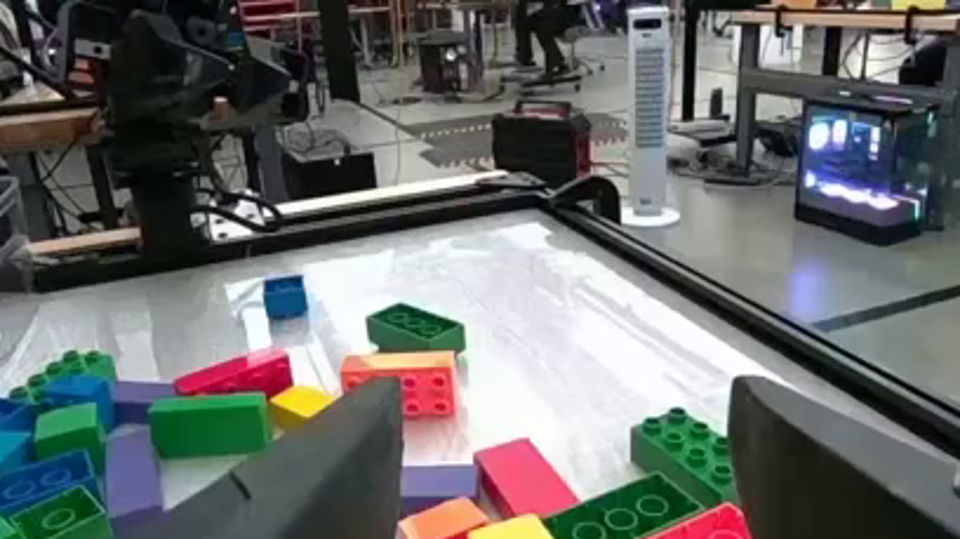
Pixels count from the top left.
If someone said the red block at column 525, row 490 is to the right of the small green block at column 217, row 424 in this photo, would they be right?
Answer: Yes
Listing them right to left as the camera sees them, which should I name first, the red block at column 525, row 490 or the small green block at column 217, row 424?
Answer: The red block
